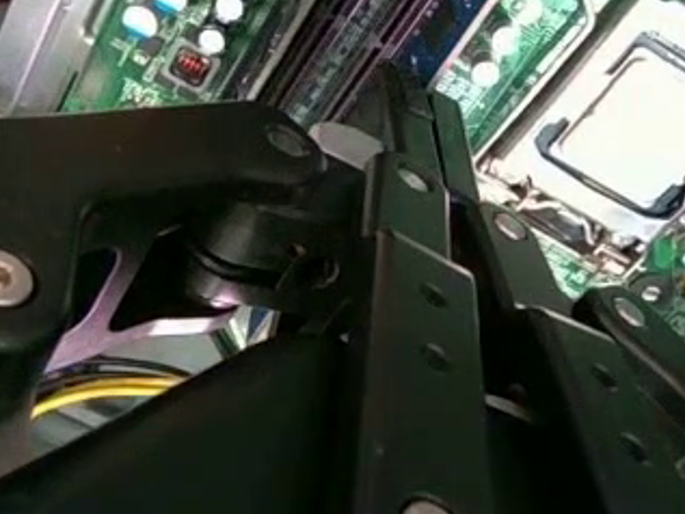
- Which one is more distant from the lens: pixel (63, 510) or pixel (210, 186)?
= pixel (210, 186)
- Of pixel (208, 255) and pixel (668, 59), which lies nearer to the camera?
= pixel (208, 255)
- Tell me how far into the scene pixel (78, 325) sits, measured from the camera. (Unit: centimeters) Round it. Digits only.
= 10
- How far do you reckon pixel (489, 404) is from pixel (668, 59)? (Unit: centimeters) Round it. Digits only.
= 12
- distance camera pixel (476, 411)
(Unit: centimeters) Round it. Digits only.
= 8
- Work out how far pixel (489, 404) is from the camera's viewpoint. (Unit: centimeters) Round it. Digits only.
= 10
